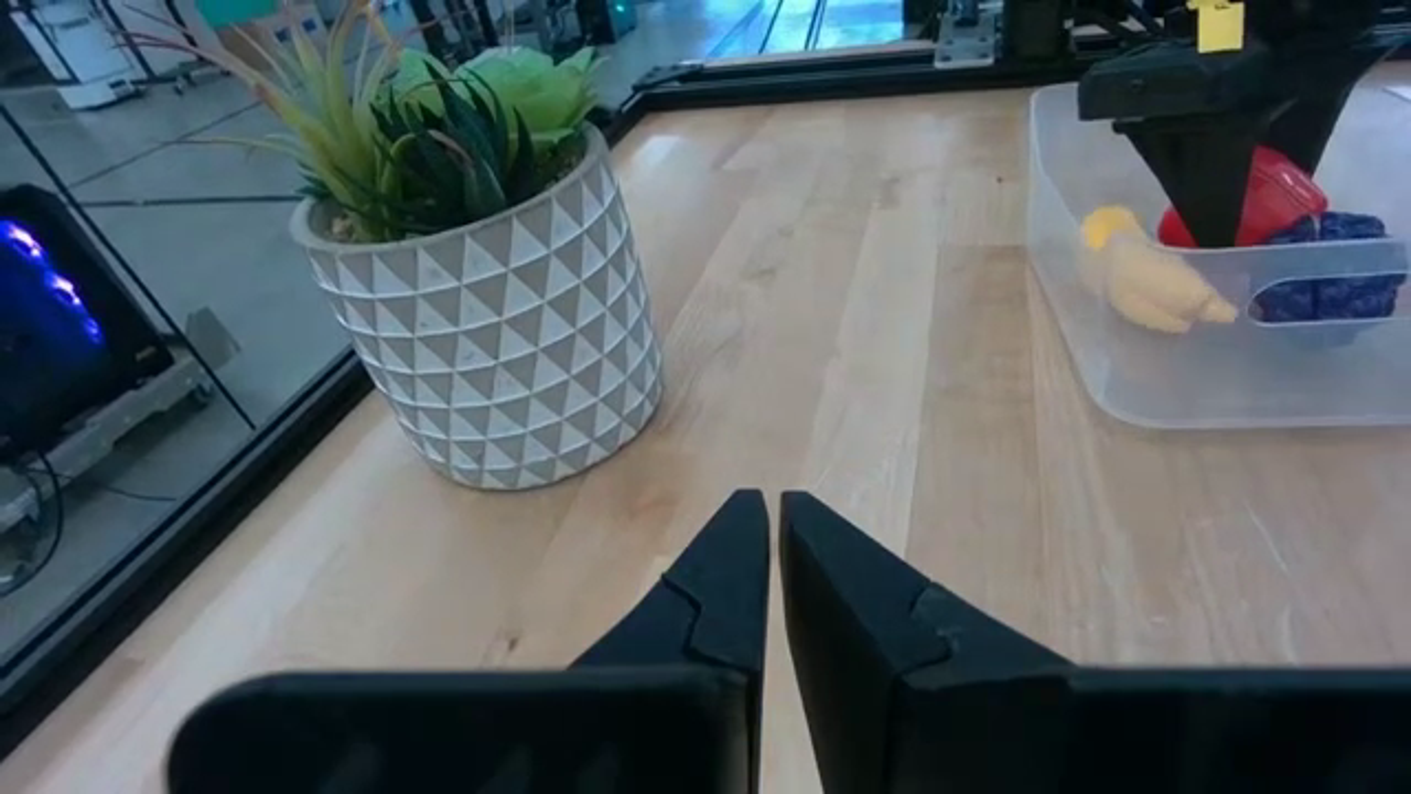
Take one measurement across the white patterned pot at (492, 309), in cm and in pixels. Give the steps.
Actual span ≈ 12.4 cm
Opposite edges: (363, 359), (645, 286)
Apparent span = sqrt((645 - 363)^2 + (359 - 286)^2) = 291 px
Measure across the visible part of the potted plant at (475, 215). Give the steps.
Actual span ≈ 12.2 cm
Opposite edges: (327, 293), (605, 148)
Apparent span = sqrt((605 - 327)^2 + (293 - 148)^2) = 314 px
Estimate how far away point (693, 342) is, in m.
0.402
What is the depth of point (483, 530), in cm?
31.5
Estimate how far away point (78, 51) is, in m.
4.479
